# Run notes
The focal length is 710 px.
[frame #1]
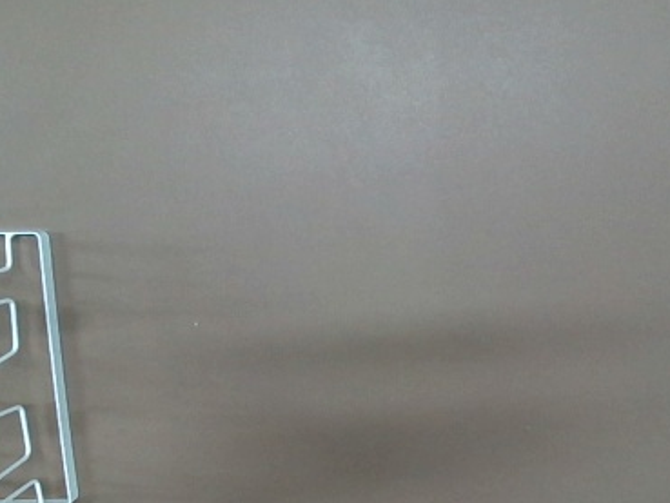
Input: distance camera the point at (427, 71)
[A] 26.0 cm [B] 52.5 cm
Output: [B] 52.5 cm
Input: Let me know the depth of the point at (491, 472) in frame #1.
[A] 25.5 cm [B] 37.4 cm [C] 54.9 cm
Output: [C] 54.9 cm
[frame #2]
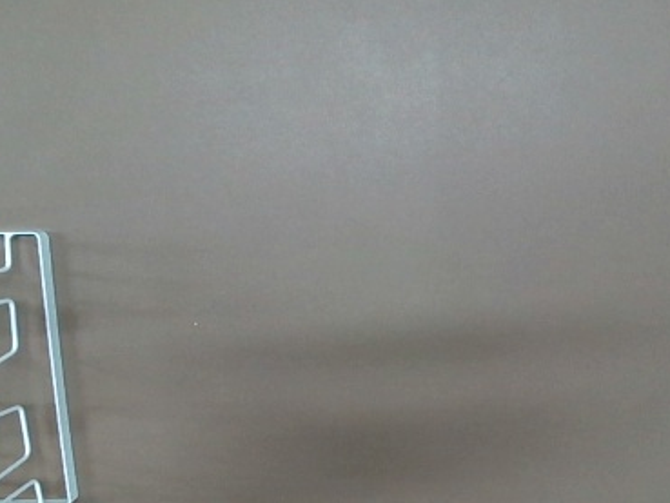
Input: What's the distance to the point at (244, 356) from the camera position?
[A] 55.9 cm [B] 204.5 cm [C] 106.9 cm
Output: [A] 55.9 cm
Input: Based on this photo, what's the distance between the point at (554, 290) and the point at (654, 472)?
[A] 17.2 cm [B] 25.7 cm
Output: [A] 17.2 cm
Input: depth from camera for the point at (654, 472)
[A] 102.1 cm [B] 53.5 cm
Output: [B] 53.5 cm
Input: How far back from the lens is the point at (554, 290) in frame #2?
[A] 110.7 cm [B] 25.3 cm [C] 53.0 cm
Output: [C] 53.0 cm
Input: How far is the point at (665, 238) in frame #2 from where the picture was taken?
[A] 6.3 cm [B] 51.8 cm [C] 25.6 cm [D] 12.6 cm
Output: [B] 51.8 cm
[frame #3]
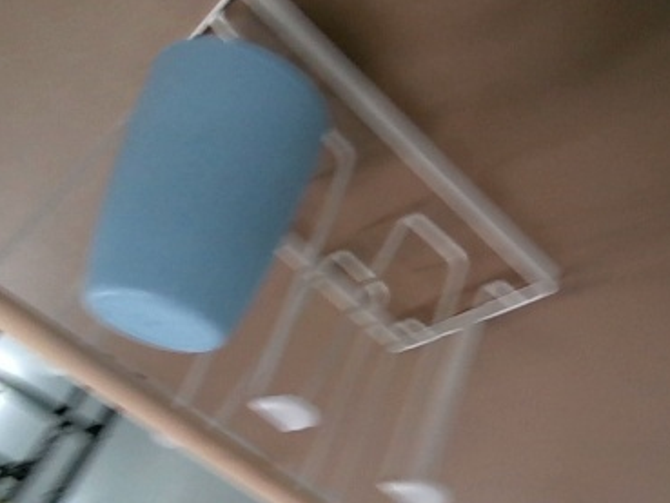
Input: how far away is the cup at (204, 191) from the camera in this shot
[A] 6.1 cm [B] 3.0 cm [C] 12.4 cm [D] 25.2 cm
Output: [D] 25.2 cm
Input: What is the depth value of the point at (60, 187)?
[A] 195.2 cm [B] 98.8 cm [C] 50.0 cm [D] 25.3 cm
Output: [C] 50.0 cm
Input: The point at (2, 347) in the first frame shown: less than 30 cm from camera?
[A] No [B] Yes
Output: [A] No
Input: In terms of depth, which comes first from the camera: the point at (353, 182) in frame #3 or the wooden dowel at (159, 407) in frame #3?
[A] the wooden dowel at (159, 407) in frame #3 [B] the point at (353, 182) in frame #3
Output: [A] the wooden dowel at (159, 407) in frame #3
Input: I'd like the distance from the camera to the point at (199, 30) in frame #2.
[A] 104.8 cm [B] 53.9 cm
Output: [B] 53.9 cm
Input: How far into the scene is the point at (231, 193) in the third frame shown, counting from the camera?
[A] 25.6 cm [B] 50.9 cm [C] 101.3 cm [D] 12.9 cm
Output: [A] 25.6 cm
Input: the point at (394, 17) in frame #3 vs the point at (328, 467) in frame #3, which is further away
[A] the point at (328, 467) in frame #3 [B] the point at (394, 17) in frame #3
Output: [A] the point at (328, 467) in frame #3
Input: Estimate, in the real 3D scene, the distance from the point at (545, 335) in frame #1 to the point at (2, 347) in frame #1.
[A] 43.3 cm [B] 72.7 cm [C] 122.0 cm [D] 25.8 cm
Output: [A] 43.3 cm
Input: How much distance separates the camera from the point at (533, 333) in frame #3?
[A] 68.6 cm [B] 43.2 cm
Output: [B] 43.2 cm
